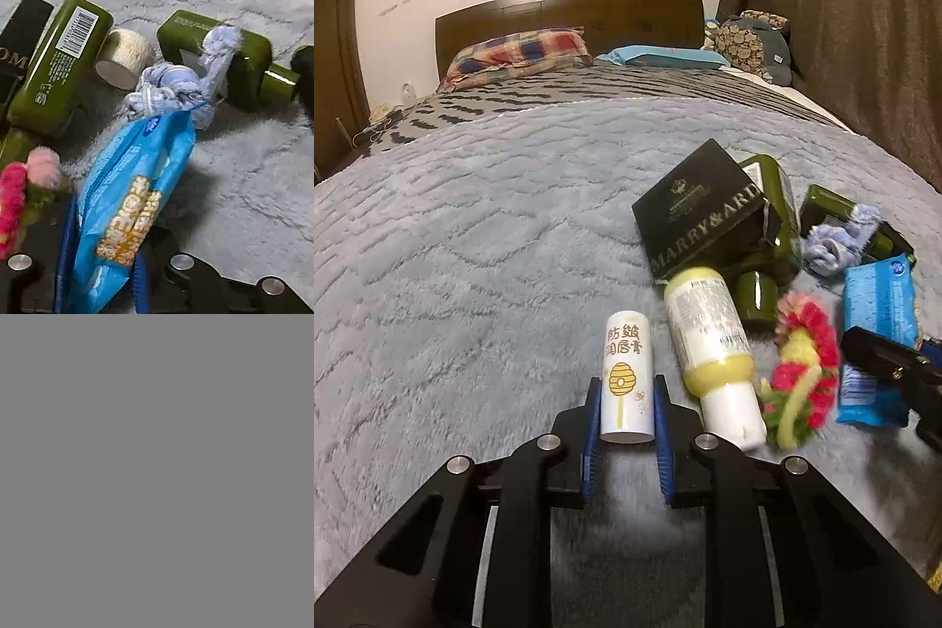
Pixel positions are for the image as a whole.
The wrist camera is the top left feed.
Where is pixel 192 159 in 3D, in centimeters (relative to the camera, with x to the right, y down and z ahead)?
(1.7, 0.1, 14.6)

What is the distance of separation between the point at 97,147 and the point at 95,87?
4.9 centimetres

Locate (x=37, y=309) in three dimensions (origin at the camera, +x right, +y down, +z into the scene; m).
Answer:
(-0.026, 0.037, 0.061)

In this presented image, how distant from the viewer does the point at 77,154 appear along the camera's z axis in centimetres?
15.7

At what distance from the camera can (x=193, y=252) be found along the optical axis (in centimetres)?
11.8

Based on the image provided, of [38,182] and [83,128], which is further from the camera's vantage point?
[83,128]

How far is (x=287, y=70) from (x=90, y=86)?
12.0 centimetres

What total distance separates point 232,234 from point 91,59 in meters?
0.110

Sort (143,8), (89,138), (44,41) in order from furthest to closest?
(143,8)
(89,138)
(44,41)

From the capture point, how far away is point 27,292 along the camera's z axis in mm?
66

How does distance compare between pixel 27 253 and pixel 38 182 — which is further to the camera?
pixel 38 182

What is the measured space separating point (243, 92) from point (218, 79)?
1.8 cm

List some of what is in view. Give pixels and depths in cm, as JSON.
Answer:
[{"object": "blue rag", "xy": [175, 84], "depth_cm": 14.2}, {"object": "green bottles", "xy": [59, 69], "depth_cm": 13.8}, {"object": "blue pack", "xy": [129, 202], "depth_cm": 9.1}]

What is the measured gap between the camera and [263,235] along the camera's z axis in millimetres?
118

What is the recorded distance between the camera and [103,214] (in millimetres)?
91

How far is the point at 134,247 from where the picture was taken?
0.088 meters

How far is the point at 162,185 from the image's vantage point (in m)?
0.095

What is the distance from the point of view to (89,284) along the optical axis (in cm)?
8.5
